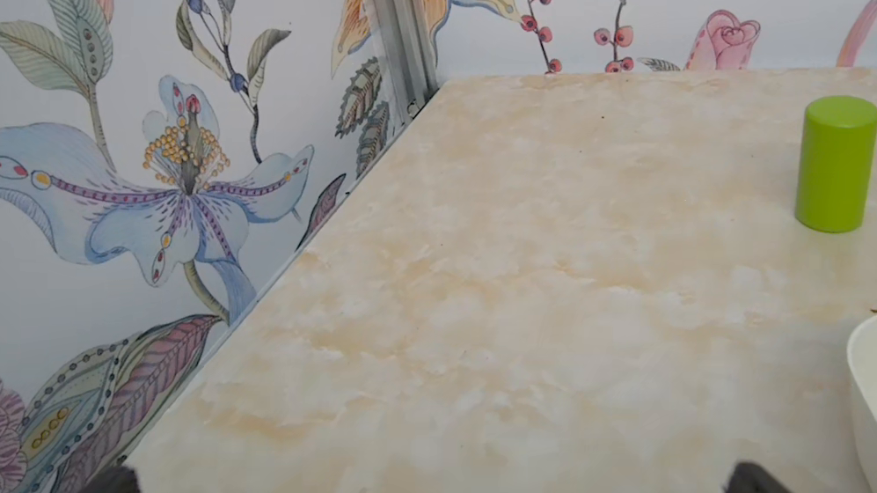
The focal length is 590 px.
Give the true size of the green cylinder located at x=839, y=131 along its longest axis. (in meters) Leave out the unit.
0.062
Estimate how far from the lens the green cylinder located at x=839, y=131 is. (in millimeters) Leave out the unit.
270
